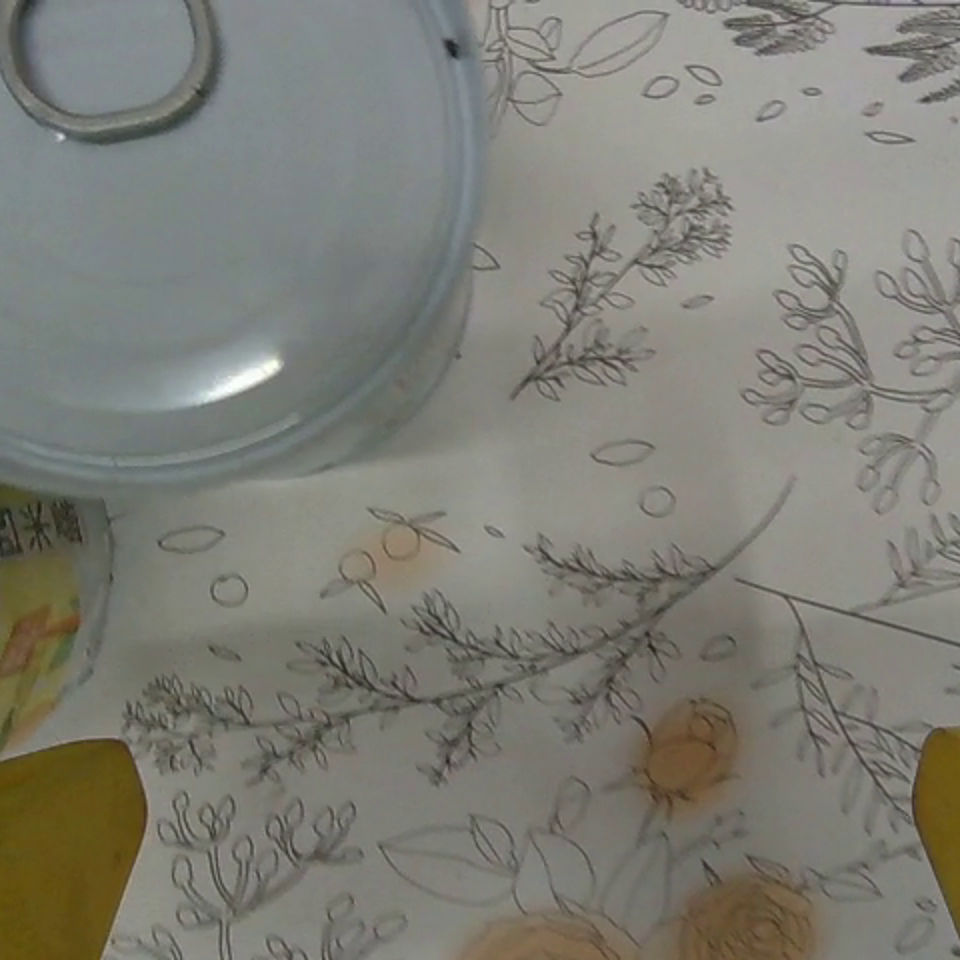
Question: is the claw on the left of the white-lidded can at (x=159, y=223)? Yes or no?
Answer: No

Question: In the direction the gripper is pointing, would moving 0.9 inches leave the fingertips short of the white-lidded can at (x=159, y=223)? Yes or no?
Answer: No

